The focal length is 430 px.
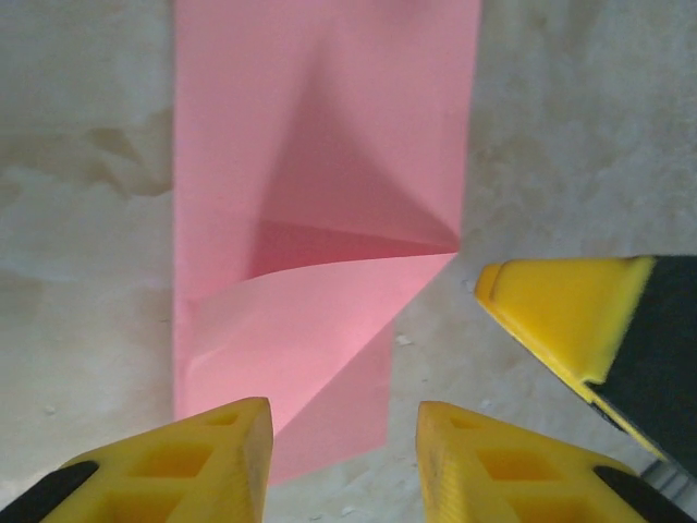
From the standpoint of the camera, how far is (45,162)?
0.380 feet

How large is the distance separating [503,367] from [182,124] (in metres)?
0.216

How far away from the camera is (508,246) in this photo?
0.796 feet

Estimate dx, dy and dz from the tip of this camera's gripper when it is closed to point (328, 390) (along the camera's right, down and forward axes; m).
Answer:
(-0.006, 0.019, 0.087)

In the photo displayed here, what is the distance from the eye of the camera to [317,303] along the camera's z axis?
17.3 centimetres

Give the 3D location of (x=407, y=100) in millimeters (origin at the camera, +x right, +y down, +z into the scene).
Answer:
(29, -72, 187)

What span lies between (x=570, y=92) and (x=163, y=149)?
0.808 feet

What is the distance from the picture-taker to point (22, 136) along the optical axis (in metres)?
0.112

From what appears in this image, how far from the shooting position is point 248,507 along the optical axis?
76 mm

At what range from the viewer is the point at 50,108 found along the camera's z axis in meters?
0.115

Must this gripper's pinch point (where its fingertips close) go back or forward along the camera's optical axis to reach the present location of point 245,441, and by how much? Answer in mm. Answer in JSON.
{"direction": "back", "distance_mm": 21}

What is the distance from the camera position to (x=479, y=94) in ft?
0.704

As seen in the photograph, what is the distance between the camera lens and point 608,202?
0.307 metres

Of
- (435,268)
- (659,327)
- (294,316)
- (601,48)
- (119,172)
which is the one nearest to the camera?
(659,327)

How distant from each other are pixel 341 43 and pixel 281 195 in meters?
0.065

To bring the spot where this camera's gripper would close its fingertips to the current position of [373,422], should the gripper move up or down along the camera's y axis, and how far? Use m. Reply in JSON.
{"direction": "down", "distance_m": 0.038}

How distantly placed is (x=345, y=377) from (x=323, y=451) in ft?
0.107

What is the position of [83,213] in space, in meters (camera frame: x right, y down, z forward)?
(-0.074, -0.015, 0.122)

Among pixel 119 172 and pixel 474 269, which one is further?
pixel 474 269

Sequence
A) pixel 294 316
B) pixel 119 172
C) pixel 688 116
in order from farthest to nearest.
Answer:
pixel 688 116 > pixel 294 316 > pixel 119 172

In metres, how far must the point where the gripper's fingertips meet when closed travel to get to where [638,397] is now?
0.070

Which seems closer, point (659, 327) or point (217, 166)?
point (659, 327)

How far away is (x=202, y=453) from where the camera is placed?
7.0cm

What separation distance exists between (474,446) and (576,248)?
26.1cm

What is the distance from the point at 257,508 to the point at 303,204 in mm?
107

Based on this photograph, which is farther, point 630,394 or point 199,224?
point 199,224

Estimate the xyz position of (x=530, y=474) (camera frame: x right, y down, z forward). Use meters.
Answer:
(0.032, 0.035, 0.071)
